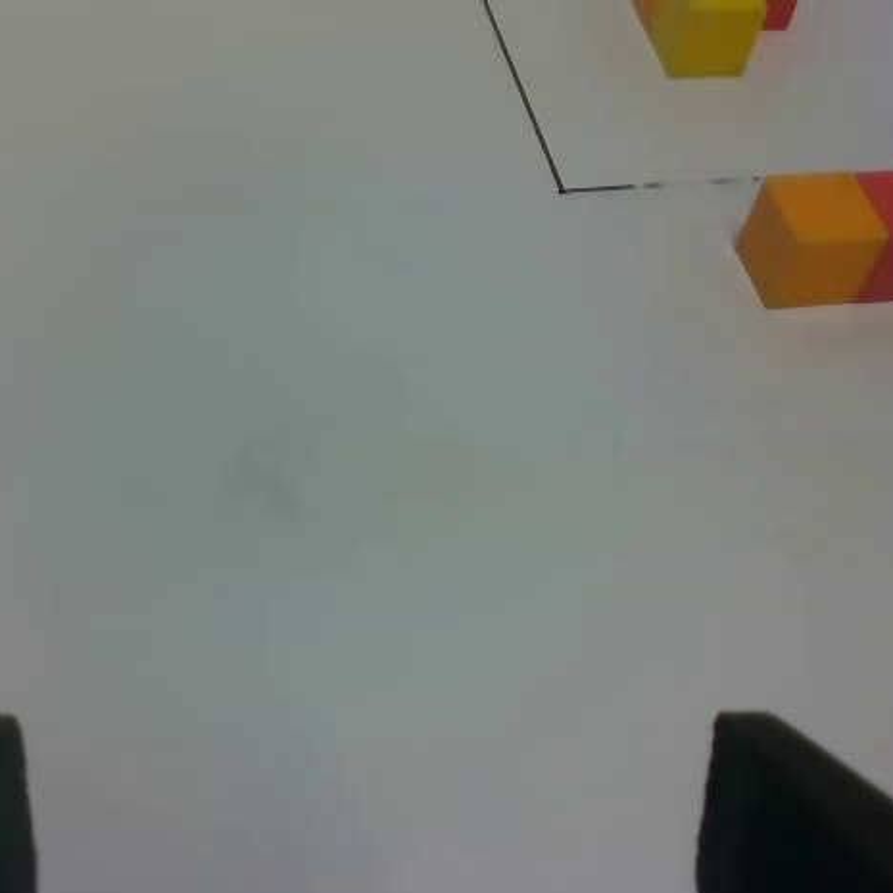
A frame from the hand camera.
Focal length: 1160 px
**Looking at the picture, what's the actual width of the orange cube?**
It's about 6.2 centimeters across.

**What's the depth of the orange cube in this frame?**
Close to 47.7 centimeters.

